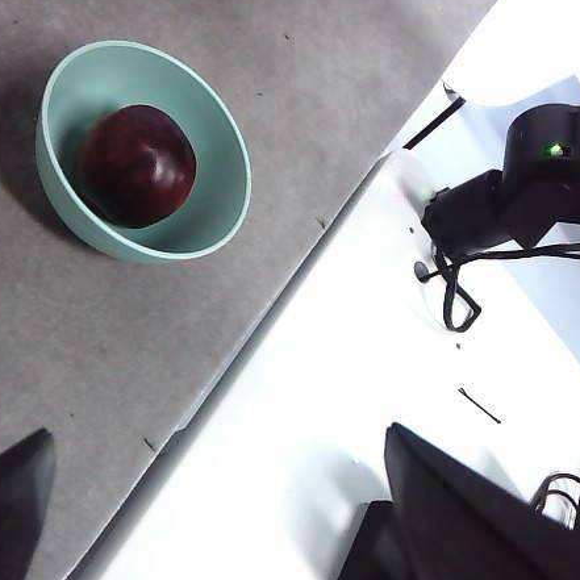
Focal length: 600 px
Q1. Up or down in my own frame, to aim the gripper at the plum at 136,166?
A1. The gripper should go up.

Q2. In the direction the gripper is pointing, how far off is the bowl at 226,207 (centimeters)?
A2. Around 22.5 centimeters forward.

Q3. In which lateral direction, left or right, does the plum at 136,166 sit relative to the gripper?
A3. left

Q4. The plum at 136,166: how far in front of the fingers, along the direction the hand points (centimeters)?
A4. 19.6 centimeters or so.

